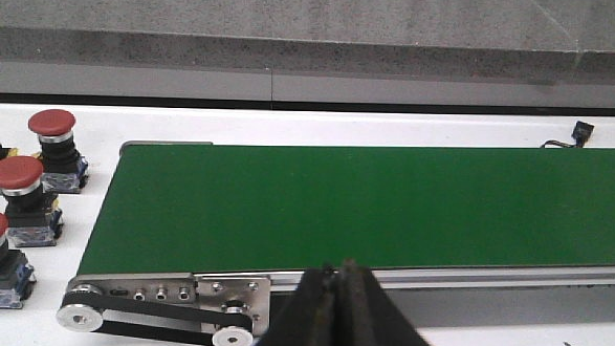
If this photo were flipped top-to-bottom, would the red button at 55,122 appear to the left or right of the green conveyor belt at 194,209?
Left
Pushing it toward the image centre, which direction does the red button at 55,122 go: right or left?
Right
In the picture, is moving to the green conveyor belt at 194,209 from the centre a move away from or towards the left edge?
Towards
